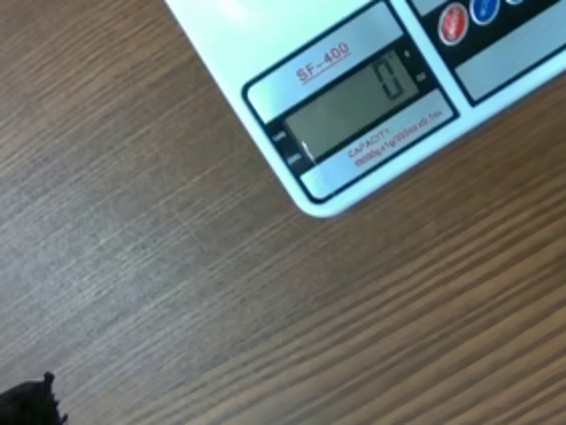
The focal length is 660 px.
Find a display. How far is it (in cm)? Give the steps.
Position in the image: (375, 89)
Opposite edges: (299, 140), (405, 71)
Size in pixels = √((405 − 299)² + (140 − 71)²) = 126 px
True size ≈ 5.0 cm
Distance = focal length × true size / size in pixels = 660 × 5.0 / 126 = 26.2 cm
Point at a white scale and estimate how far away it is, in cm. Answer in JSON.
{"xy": [381, 29], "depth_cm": 25.2}
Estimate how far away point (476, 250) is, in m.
0.275
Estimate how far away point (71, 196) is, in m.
0.285
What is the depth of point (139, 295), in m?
0.285
